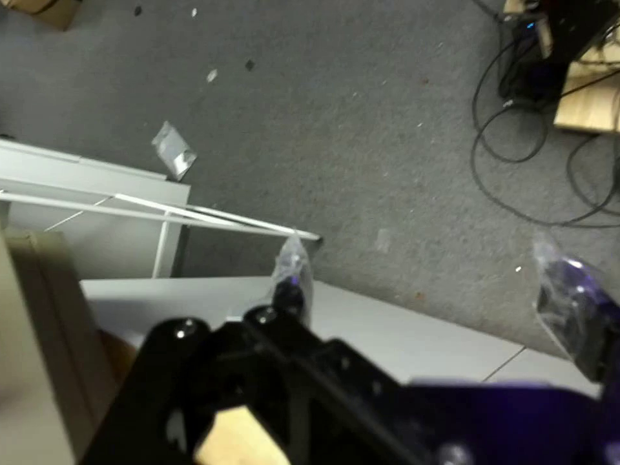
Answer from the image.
Input: So which is further, the spot at (23, 326) or the spot at (164, 226)?
Output: The spot at (164, 226).
Input: I need to know which is nearer the camera, the spot at (329, 396) or the spot at (439, 29).
Output: The spot at (329, 396).
Input: What's the camera depth reading for the spot at (484, 347) in m? Round it.
Output: Approx. 0.96 meters.
Input: At what distance from the camera does the spot at (181, 409) appear in m? Round it.
Output: Approx. 0.09 meters.
Input: Depth estimate for the spot at (468, 19), please. (Unit: m) Round it.
Output: Approx. 1.30 meters.
Input: What's the distance between the spot at (439, 29) and the spot at (181, 409) in m? Round it.
Output: Approx. 1.45 meters.
